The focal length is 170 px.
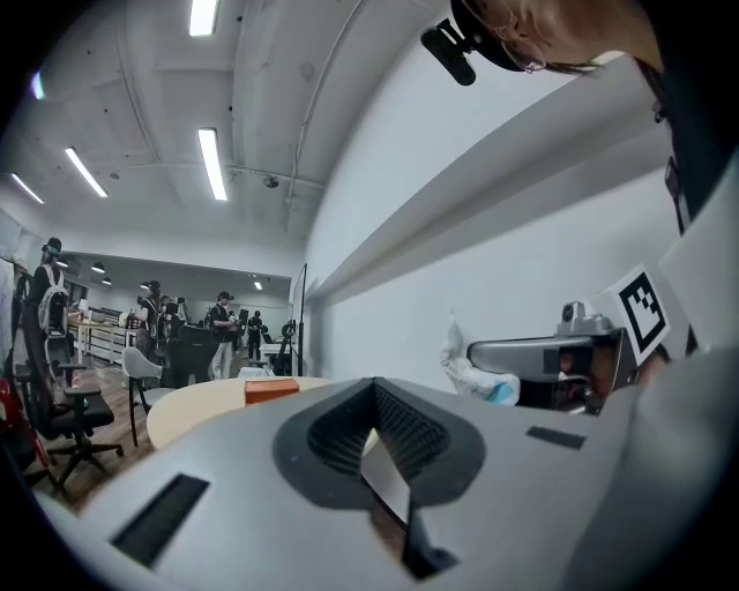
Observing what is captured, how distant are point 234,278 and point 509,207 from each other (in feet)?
23.07

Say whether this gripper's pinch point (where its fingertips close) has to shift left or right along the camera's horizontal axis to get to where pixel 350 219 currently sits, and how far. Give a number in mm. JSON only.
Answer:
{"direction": "left", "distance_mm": 134}

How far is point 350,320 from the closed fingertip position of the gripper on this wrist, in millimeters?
1173

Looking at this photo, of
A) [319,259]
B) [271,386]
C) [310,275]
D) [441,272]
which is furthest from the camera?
[310,275]

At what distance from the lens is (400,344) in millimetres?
752

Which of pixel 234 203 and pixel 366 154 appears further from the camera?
pixel 234 203

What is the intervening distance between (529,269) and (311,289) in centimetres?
199.2

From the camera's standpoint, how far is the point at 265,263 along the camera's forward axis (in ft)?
10.55

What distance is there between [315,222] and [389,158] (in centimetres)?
208.4

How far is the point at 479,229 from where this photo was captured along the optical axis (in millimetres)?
466

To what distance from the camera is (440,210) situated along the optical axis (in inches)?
21.86

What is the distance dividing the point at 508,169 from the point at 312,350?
2.67 metres

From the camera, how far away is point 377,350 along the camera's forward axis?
0.91 metres

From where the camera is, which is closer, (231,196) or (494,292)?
(494,292)

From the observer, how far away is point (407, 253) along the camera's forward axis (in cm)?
76.9

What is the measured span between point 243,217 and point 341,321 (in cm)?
347.2

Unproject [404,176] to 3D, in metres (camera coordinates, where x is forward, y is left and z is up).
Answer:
(0.539, -0.120, 0.422)

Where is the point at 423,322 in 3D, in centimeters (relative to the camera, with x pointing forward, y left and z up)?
(64.9, -20.1, -10.7)

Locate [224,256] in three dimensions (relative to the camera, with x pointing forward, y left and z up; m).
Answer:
(2.809, 2.899, 0.760)

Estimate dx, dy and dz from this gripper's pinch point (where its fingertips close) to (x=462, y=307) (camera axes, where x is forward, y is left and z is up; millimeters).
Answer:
(397, -279, 14)

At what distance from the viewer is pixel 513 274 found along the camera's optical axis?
1.236ft

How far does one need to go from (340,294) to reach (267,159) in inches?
86.69

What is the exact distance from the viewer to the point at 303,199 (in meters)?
2.53

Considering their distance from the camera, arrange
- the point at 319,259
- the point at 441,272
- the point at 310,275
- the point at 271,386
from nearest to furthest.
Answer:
the point at 441,272 → the point at 271,386 → the point at 319,259 → the point at 310,275

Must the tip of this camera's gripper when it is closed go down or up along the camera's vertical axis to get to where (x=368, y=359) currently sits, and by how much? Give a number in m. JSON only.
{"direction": "down", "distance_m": 0.323}

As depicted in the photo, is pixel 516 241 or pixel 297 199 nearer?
pixel 516 241

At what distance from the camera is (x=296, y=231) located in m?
3.47
